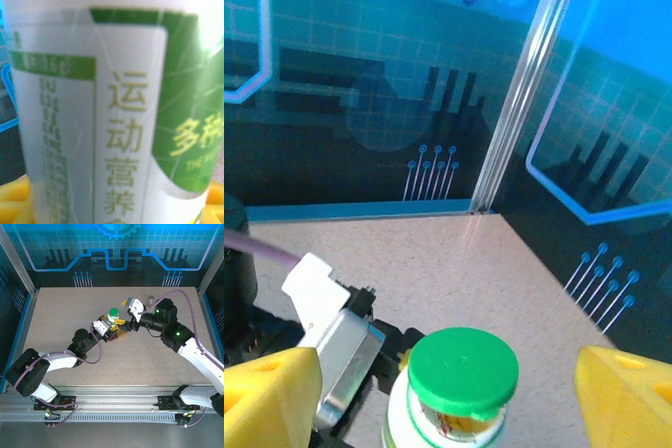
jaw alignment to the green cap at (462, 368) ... right 6 mm and down 32 mm
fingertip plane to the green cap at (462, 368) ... 29 mm
